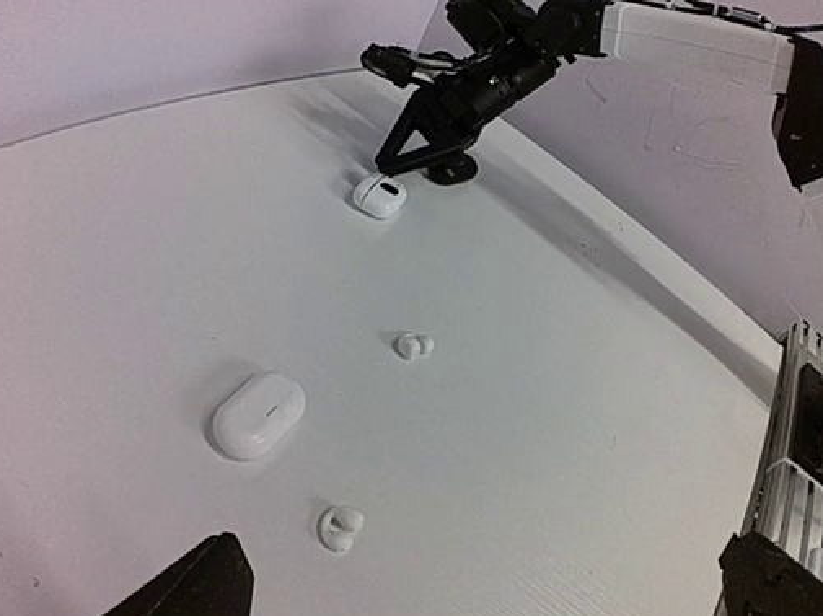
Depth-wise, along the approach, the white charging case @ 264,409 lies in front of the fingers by 18.7 centimetres.
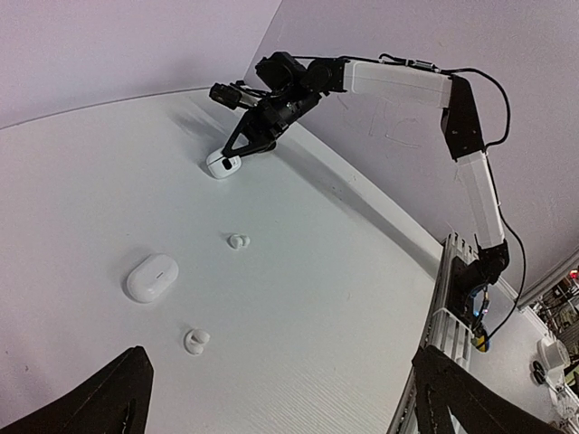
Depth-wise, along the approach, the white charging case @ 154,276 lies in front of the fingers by 18.4 centimetres.
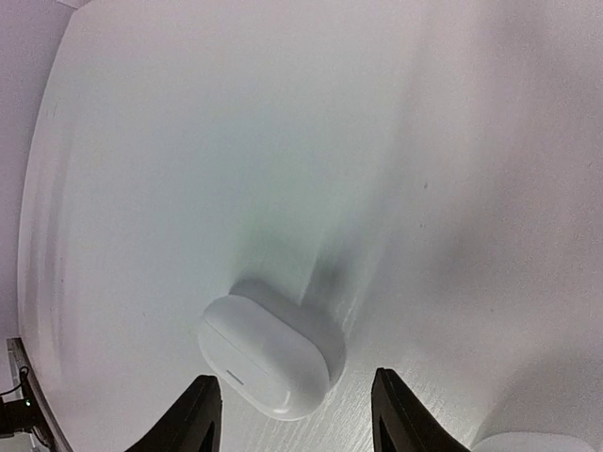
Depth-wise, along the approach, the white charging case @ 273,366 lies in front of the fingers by 2.2 centimetres.
